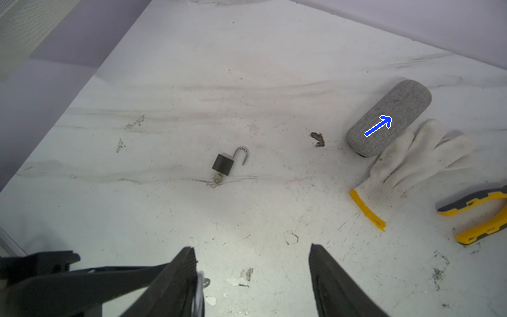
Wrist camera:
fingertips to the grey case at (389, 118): 32 centimeters
